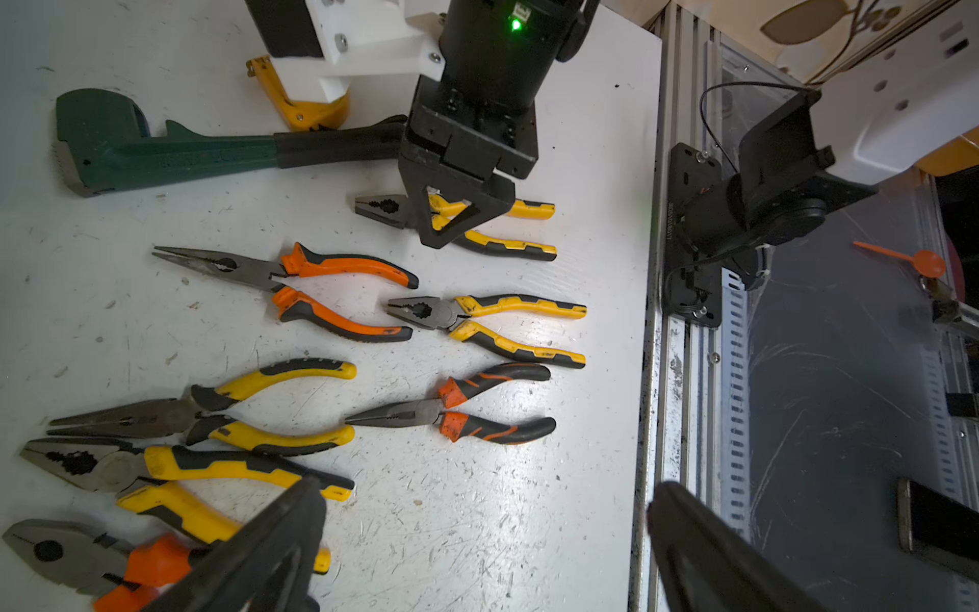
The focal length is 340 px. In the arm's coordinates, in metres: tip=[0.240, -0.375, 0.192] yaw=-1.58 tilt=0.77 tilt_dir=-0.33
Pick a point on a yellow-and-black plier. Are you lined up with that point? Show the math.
Yellow-and-black plier: pixel (191, 415)
Spot straight below the gripper: (419, 435)
Error right in the picture ≈ -0.141 m
Error up in the picture ≈ 0.017 m
Picture right, in the arm's axes = (cos(yaw), sin(yaw)) = (cos(-1.58), sin(-1.58)) = (-0.009, -1.000)
Picture up, in the arm's axes = (-sin(yaw), cos(yaw)) = (1.000, -0.009)
Move = error right · picture right + error up · picture up = -0.141 · (-0.009, -1.000) + 0.017 · (1.000, -0.009) = (0.018, 0.141) m
Target = tip + move = (0.240, -0.375) + (0.018, 0.141) = (0.258, -0.234) m
Length of the move = √(0.018² + 0.141²) = 0.142 m
Lined up (within 0.02 m)? 0.142 ≥ 0.02, so no
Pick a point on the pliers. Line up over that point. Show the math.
Pliers: pixel (246, 271)
Spot straight below the gripper: (419, 435)
Error right in the picture ≈ -0.122 m
Error up in the picture ≈ 0.104 m
Picture right, in the arm's axes = (cos(yaw), sin(yaw)) = (cos(-1.58), sin(-1.58)) = (-0.009, -1.000)
Picture up, in the arm's axes = (-sin(yaw), cos(yaw)) = (1.000, -0.009)
Move = error right · picture right + error up · picture up = -0.122 · (-0.009, -1.000) + 0.104 · (1.000, -0.009) = (0.105, 0.121) m
Target = tip + move = (0.240, -0.375) + (0.105, 0.121) = (0.345, -0.254) m
Length of the move = √(0.105² + 0.121²) = 0.160 m
Lined up to begin with (within 0.02 m)? 0.160 ≥ 0.02, so no
